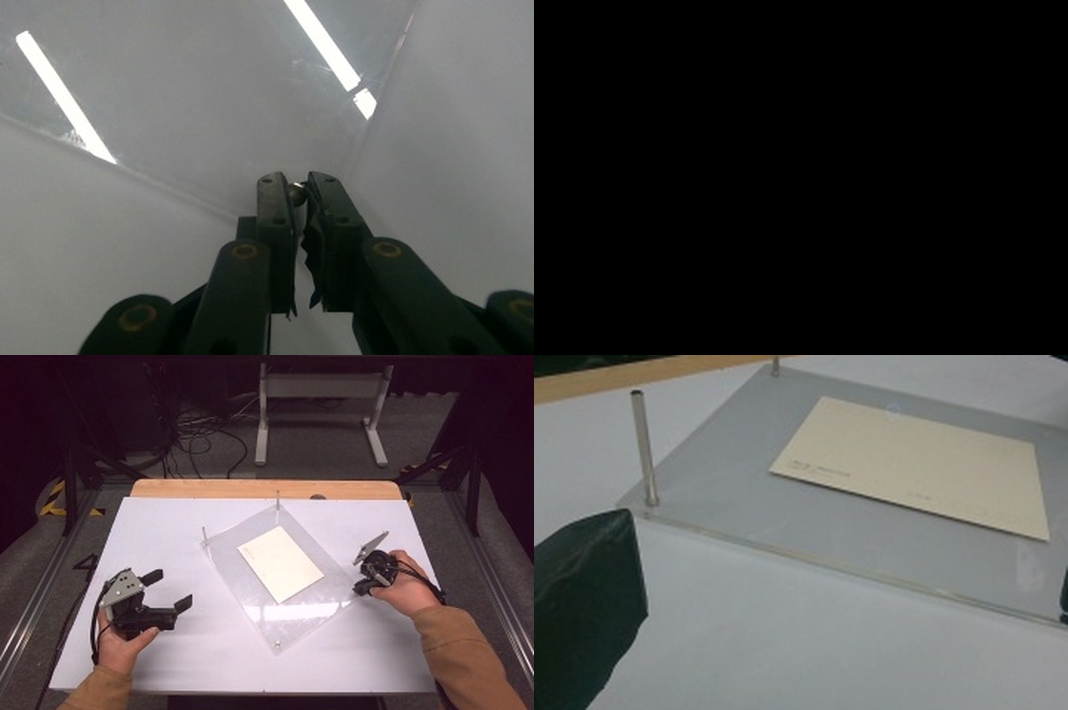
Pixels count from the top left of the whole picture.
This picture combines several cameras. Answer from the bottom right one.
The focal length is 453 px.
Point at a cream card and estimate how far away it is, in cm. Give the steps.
Position in the image: (919, 466)
Endpoints: (797, 433), (1041, 493)
Size in pixels = sqrt((1041 - 797)^2 + (493 - 433)^2) = 251 px
Real size ≈ 18.6 cm
Distance = focal length * real size / size in pixels = 453 * 18.6 / 251 = 33.6 cm
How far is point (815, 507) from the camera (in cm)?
28.2
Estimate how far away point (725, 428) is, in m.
0.35
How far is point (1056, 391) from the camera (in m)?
0.49
